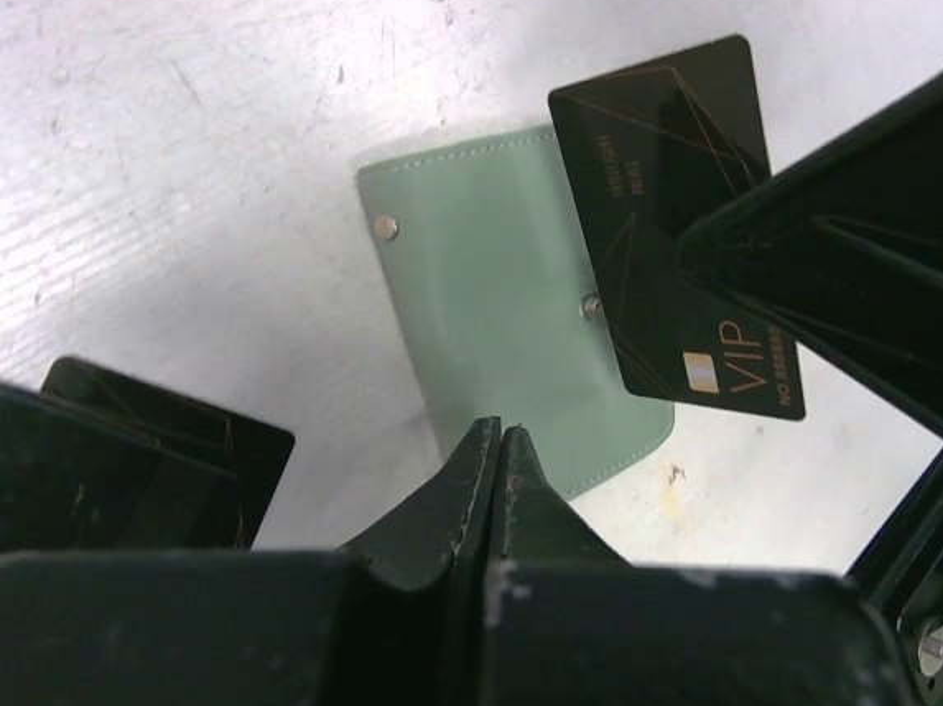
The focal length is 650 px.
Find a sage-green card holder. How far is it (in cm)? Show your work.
Position in the image: (473, 221)
Opposite edges: (434, 150), (583, 489)
Span in the image = √((583 - 434)² + (489 - 150)²) = 370 px
True span ≈ 10.9 cm
Depth = focal length · true span / span in the image = 650 · 10.9 / 370 = 19.1 cm
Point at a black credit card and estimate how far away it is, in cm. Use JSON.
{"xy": [660, 135], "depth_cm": 14.1}
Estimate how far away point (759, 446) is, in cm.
25.3
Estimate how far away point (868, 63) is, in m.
0.276
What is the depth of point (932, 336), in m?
0.108
